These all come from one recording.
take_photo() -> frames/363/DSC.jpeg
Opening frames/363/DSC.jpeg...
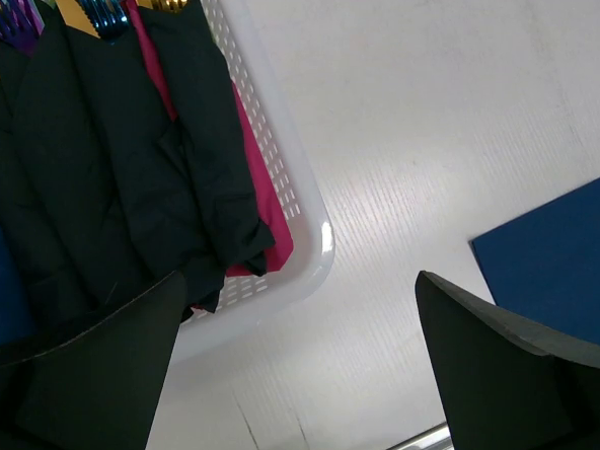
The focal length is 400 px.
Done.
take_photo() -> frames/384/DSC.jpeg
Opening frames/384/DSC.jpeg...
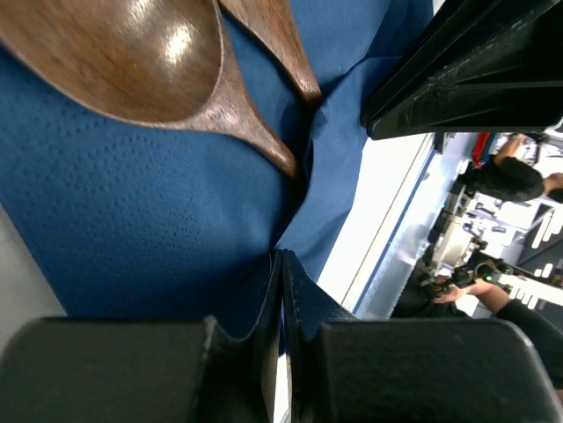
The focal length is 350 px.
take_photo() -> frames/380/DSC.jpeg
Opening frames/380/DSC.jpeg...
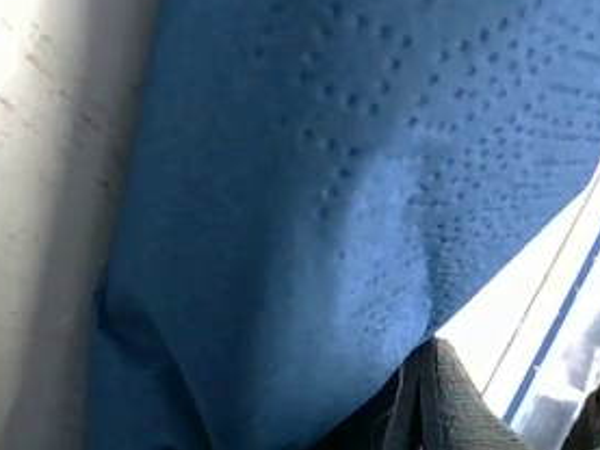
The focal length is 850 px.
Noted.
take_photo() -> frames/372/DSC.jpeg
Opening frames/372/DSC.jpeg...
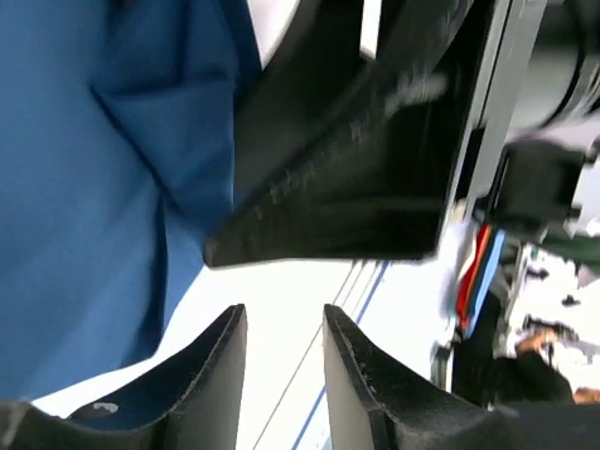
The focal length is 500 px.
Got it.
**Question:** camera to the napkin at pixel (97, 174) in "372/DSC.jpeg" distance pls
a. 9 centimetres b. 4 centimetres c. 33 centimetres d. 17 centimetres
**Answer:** d.

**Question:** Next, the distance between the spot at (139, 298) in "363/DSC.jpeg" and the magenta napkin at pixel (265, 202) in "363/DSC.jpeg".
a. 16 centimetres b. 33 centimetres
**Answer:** a.

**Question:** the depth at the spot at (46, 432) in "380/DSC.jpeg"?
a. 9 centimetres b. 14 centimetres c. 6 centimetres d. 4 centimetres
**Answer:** a.

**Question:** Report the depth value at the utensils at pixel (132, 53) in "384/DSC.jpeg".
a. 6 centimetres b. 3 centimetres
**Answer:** a.

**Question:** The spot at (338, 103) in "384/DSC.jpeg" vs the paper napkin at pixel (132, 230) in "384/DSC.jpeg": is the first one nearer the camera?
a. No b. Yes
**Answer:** a.

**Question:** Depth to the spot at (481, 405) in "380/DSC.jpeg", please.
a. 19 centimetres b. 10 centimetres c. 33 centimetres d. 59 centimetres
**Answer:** b.

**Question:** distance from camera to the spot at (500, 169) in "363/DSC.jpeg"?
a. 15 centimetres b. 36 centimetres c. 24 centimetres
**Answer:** b.

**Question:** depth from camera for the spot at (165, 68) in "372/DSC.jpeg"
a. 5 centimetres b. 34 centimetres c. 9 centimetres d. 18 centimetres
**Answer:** d.

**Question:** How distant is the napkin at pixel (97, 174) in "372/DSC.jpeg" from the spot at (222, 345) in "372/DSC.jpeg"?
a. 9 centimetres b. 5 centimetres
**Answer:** a.

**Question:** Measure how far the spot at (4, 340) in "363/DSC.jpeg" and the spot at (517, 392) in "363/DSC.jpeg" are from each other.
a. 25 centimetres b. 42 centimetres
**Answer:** a.

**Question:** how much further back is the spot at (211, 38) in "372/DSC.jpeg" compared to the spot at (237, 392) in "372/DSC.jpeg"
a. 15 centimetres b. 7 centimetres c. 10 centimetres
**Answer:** b.

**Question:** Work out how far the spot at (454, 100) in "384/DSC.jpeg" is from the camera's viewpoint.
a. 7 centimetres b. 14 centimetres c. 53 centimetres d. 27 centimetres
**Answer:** b.

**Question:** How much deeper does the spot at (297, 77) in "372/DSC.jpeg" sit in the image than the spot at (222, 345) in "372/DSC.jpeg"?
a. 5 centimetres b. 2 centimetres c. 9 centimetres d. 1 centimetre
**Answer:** c.

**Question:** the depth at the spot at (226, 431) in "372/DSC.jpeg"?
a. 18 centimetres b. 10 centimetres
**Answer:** b.

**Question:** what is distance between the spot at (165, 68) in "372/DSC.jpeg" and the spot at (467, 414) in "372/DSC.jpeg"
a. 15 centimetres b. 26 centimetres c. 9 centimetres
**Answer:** a.

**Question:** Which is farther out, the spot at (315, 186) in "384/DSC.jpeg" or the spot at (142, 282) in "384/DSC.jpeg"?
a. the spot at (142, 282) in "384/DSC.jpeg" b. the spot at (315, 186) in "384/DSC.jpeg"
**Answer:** b.

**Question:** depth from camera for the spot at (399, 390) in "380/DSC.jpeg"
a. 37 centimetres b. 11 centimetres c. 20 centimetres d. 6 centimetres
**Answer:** b.

